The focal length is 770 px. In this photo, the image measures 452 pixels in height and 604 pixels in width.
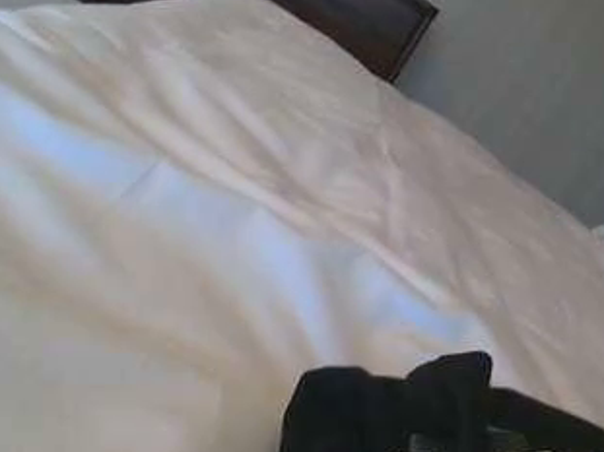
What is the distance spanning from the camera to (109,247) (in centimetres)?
29.7

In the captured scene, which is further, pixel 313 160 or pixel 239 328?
pixel 313 160

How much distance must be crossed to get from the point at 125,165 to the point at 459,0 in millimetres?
3379

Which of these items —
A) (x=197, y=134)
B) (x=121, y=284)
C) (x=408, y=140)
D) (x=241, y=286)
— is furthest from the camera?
(x=408, y=140)

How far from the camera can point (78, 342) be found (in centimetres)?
23.5

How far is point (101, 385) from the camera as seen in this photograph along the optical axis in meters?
0.219

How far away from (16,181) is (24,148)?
23 mm

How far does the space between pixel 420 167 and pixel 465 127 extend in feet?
9.665

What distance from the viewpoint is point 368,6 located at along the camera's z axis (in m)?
3.050

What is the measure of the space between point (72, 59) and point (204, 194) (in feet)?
0.535

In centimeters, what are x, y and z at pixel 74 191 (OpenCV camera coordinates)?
(-8.7, -1.3, 31.6)

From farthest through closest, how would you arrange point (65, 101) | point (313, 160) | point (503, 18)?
point (503, 18)
point (313, 160)
point (65, 101)

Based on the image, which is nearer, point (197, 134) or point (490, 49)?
point (197, 134)

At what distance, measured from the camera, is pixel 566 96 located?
140.63 inches

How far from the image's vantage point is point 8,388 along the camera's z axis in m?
0.202

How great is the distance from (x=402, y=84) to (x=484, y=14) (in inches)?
19.22

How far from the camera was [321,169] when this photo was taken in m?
0.556

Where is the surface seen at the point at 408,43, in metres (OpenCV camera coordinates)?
(0.432, -0.729, 3.082)

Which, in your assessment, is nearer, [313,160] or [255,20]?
[313,160]

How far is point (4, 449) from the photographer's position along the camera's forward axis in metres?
0.182

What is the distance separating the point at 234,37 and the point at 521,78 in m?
2.848

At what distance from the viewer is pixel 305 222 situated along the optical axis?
380mm

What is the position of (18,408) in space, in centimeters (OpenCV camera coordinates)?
(-6.8, 4.5, 19.6)
